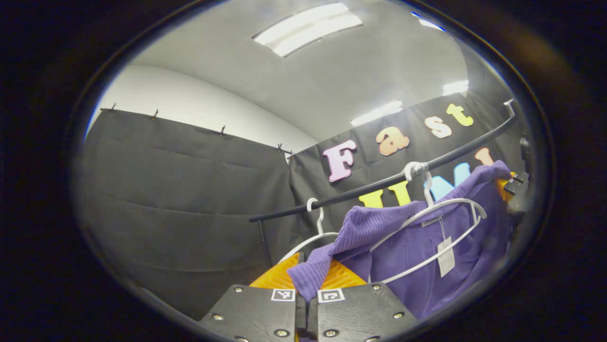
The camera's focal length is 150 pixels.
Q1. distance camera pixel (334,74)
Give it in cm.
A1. 166.1

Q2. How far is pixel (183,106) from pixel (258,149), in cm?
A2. 93.0

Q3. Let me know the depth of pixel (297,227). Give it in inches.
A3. 40.0

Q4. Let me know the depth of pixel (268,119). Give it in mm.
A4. 2030

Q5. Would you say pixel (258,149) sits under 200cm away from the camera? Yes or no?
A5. yes

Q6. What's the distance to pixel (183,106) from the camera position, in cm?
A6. 96.6

